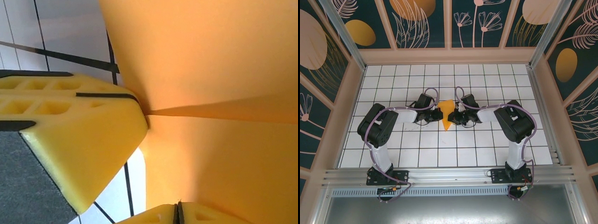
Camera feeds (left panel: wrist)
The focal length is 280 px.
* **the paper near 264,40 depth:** 6.0 cm.
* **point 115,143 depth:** 9.8 cm.
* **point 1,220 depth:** 9.5 cm.
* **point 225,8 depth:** 6.6 cm.
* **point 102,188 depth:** 9.7 cm.
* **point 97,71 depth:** 13.7 cm.
